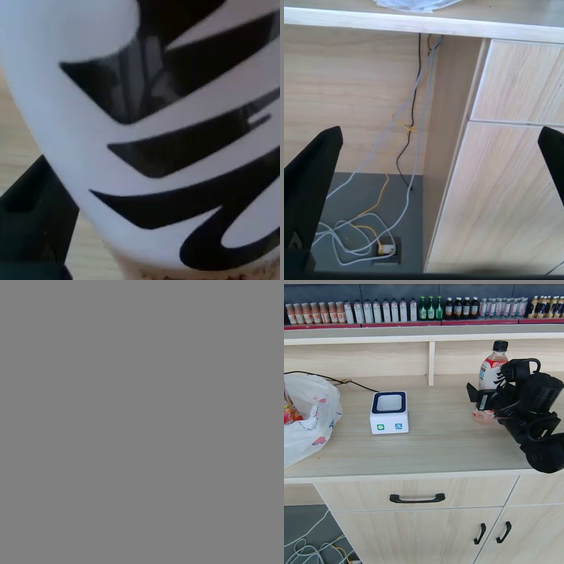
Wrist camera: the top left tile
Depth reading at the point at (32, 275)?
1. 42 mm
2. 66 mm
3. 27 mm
2. 66 mm

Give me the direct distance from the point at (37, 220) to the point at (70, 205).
16 mm.

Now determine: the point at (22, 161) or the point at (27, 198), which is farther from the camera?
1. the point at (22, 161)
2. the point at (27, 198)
1. the point at (22, 161)

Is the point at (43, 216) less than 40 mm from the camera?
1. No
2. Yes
1. No

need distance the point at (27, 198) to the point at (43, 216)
8 mm.

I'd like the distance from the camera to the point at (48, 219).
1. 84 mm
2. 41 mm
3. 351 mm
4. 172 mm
1. 84 mm

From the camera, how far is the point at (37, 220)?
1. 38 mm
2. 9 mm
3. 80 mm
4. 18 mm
3. 80 mm

